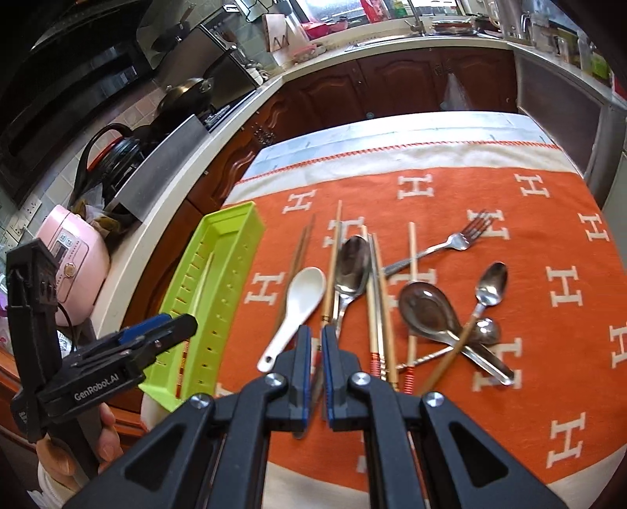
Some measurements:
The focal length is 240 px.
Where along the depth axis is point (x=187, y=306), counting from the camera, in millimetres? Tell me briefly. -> Along the camera's viewing axis, point (x=187, y=306) is 329 mm out.
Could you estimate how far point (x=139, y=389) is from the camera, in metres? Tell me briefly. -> Point (x=139, y=389) has a depth from the camera of 0.323 m.
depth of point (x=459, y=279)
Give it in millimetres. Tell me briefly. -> The distance from the camera to point (x=459, y=279) is 197 mm.
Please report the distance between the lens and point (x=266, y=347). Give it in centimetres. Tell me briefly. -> Point (x=266, y=347) is at a depth of 24.6 cm.
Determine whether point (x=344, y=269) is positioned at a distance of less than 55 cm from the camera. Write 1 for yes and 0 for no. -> 1
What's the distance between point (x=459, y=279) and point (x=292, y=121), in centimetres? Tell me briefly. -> Between point (x=459, y=279) and point (x=292, y=121), the distance is 101.2 cm.
